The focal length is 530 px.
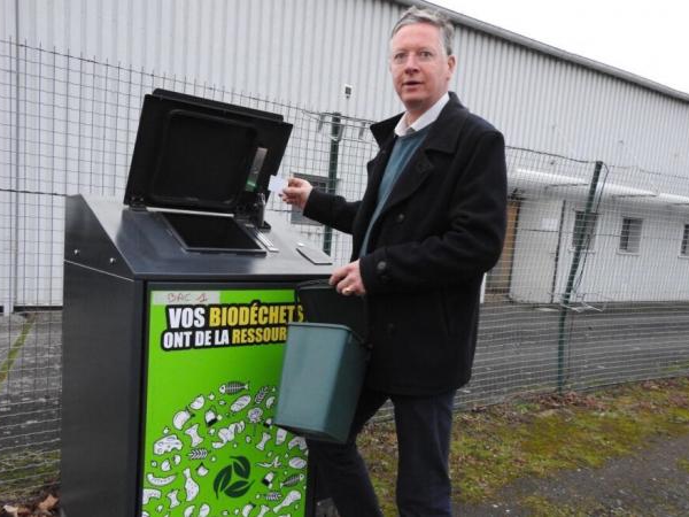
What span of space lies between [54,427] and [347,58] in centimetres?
614

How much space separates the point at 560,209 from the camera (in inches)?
201

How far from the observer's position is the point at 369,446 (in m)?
3.37

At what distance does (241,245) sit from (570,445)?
289 centimetres

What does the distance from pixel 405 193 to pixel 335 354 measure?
0.51 meters

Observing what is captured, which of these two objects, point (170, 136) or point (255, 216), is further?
point (255, 216)

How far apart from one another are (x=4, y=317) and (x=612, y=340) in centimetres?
669

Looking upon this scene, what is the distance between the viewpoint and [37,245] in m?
5.31

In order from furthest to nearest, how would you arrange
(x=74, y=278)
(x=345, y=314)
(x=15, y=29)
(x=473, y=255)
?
(x=15, y=29)
(x=74, y=278)
(x=345, y=314)
(x=473, y=255)

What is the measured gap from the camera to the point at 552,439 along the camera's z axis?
3.80 meters

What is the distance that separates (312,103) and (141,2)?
8.01ft

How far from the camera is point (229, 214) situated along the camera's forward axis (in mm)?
2189

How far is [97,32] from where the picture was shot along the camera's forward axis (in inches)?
230

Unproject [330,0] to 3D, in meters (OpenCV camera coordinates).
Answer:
(-0.20, -3.52, 7.28)

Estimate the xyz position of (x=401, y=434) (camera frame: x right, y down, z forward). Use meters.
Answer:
(0.17, 0.54, 1.64)

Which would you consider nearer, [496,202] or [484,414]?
[496,202]

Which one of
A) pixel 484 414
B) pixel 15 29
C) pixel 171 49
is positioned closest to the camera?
pixel 484 414

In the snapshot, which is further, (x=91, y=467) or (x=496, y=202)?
(x=91, y=467)

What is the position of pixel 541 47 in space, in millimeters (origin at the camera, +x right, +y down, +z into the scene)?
(3441, -3685, 9382)

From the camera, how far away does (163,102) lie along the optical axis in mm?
1779

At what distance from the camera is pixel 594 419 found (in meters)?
4.26

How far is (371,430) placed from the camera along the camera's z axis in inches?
143

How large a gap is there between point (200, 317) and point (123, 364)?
265mm
